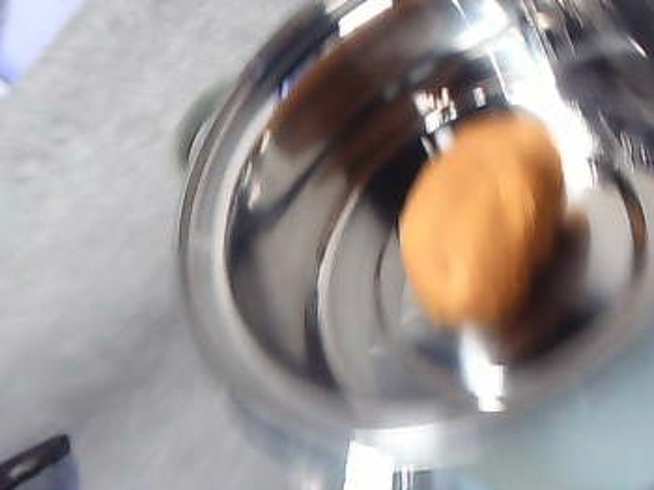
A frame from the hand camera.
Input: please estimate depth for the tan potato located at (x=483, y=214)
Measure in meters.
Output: 0.342 m from the camera.
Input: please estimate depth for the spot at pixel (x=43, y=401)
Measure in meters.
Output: 0.565 m from the camera.
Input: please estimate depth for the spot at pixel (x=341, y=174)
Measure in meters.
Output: 0.414 m from the camera.
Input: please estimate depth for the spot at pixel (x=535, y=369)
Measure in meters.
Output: 0.269 m from the camera.
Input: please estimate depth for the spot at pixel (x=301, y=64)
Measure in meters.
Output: 0.396 m from the camera.
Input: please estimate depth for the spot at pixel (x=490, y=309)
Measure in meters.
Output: 0.344 m from the camera.
